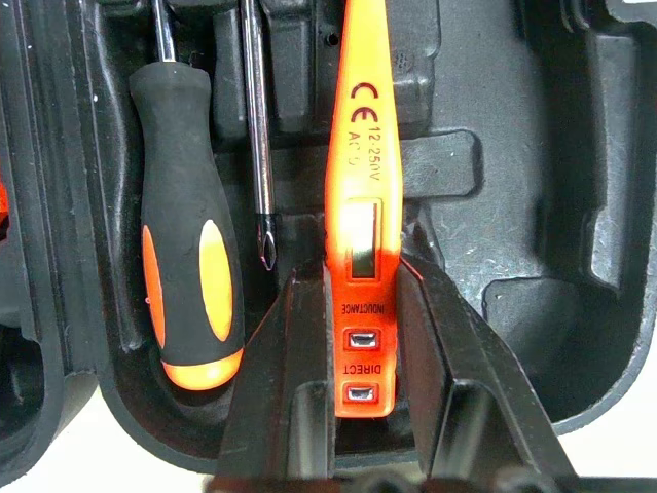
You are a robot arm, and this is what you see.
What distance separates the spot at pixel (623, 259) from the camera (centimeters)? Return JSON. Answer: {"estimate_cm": 9.9}
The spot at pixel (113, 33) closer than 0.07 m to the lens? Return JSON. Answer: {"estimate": false}
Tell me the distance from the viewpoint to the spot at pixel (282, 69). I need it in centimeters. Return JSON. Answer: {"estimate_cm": 9.7}
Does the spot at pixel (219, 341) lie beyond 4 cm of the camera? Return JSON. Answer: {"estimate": true}
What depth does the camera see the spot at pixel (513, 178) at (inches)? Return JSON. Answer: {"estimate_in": 4.3}
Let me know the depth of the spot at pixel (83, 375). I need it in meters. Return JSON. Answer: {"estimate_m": 0.095}
